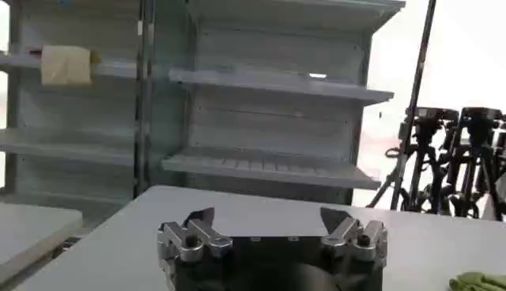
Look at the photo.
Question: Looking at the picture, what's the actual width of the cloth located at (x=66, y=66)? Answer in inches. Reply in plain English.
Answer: The cloth located at (x=66, y=66) measures 7.5 inches across.

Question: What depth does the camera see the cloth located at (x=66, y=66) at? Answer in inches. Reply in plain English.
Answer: The cloth located at (x=66, y=66) lies at roughly 40.5 inches from the camera.

